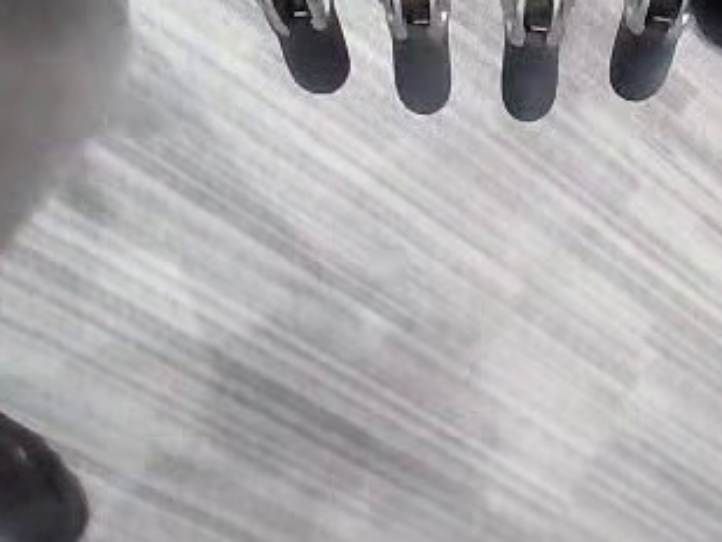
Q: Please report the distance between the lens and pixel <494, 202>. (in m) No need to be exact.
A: 0.60 m.
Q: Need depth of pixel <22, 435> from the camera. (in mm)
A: 568 mm.
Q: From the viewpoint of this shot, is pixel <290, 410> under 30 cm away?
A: No.
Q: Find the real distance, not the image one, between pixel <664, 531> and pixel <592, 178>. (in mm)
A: 371 mm.
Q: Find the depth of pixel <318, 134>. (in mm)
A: 574 mm.
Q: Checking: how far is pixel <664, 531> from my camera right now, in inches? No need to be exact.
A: 27 in.
